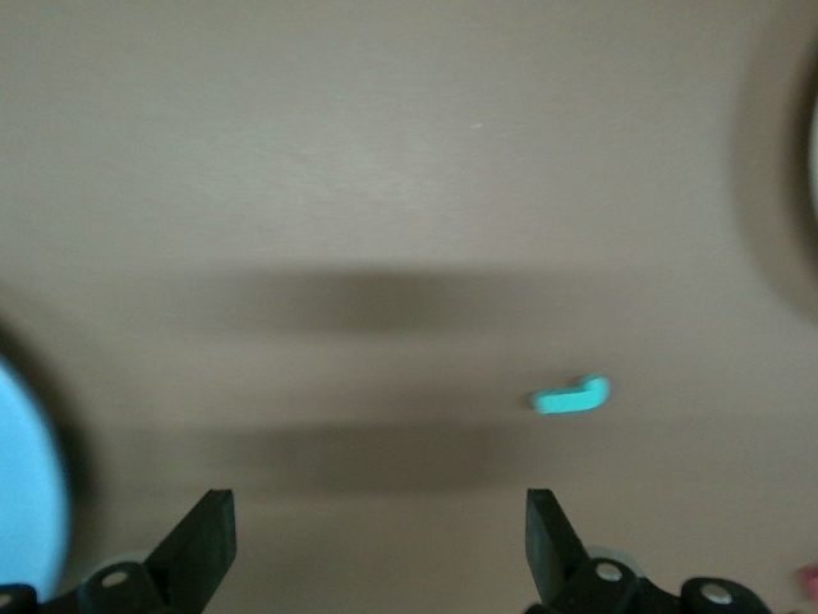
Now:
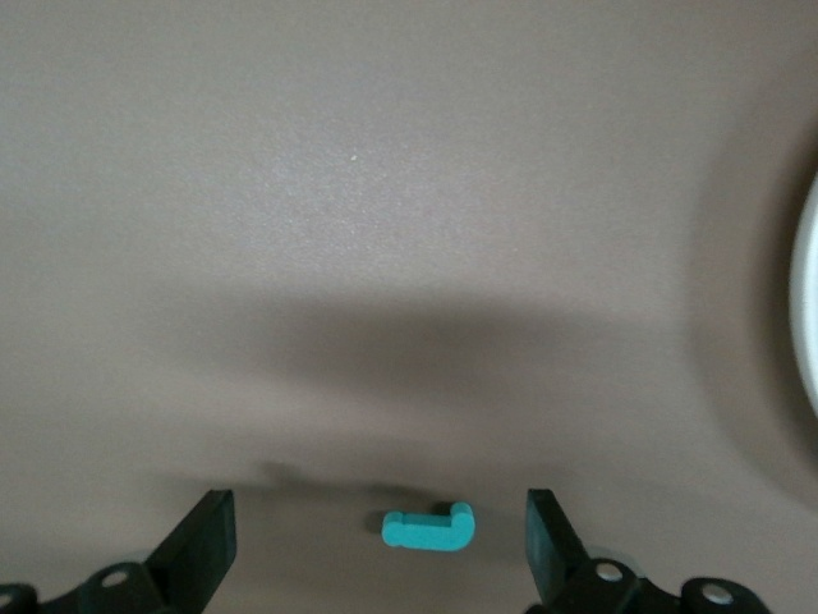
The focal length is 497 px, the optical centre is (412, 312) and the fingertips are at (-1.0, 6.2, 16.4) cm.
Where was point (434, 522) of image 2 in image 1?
[572, 390]
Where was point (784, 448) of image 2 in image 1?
out of view
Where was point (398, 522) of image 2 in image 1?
[547, 395]
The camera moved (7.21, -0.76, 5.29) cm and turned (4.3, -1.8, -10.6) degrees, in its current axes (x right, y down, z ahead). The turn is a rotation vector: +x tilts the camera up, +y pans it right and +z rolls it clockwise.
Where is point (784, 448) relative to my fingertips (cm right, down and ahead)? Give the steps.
Match in image 1: out of view, so can't triangulate
Estimated depth ~ 18.5 cm
Right of the camera ~ 14.0 cm
Down from the camera ~ 5.1 cm
Offset = (right, down, depth) - fingertips = (14.0, 5.1, 18.5) - (-1.0, 6.2, 16.4) = (15.0, -1.1, 2.1) cm
Would closing now pinch that exact spot? no
